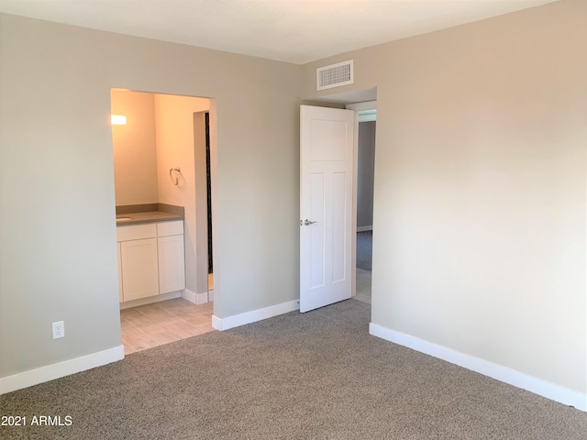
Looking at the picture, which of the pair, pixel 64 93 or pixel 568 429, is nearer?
pixel 568 429

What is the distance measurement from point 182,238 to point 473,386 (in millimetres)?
3209

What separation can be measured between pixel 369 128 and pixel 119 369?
768 cm

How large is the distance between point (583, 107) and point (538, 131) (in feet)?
0.88

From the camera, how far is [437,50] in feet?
10.6

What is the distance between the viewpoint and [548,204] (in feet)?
9.02

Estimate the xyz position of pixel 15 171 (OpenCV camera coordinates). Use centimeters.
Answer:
(-183, -32, 287)

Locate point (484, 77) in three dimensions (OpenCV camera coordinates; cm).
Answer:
(131, -98, 300)

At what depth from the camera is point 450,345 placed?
3357mm

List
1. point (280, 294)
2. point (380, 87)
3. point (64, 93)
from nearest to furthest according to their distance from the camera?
point (64, 93), point (380, 87), point (280, 294)

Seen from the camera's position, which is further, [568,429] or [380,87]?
[380,87]

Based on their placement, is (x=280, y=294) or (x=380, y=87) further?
(x=280, y=294)

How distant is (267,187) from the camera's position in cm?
421

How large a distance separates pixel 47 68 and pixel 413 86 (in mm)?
2641

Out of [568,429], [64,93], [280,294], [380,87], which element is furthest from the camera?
[280,294]

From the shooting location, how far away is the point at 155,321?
423 centimetres

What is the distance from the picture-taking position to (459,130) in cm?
317

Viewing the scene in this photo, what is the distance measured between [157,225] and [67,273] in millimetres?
1507

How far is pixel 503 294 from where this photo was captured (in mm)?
3021

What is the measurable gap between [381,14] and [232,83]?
153 centimetres

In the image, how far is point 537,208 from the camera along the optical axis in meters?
2.80

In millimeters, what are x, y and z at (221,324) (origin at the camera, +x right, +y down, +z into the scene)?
(-660, 954, 3998)

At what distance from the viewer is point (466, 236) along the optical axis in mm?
3191
